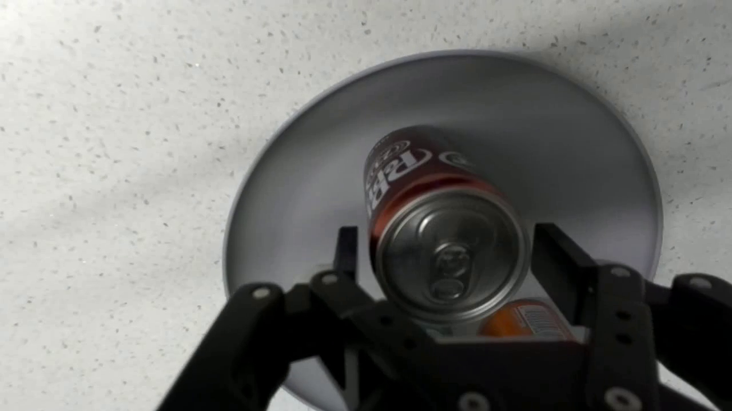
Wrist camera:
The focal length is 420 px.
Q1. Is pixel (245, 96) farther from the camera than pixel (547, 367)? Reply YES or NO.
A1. YES

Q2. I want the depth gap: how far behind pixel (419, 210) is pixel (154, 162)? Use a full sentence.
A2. Along the viewing axis, pixel (154, 162) lies beyond pixel (419, 210) by 9.3 centimetres.

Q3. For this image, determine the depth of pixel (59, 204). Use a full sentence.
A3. Relative to the camera, pixel (59, 204) sits at a depth of 23.9 centimetres.

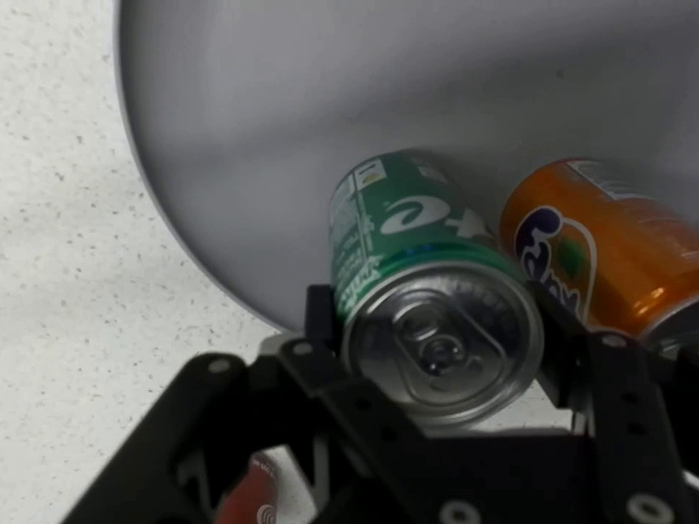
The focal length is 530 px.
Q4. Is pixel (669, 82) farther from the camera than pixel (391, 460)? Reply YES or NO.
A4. YES

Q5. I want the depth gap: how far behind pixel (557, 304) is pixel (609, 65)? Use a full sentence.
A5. Along the viewing axis, pixel (609, 65) lies beyond pixel (557, 304) by 7.1 centimetres.

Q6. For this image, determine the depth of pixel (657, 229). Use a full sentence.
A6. Relative to the camera, pixel (657, 229) sits at a depth of 17.8 centimetres.

